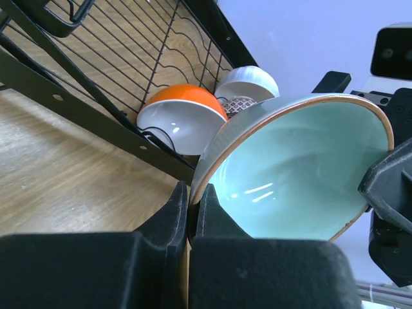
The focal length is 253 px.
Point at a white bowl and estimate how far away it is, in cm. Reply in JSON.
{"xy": [248, 78], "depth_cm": 40.7}
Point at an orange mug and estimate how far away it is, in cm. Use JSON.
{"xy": [184, 112], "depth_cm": 30.4}
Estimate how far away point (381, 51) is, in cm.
21.9
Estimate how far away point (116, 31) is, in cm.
33.2
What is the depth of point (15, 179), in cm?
23.0
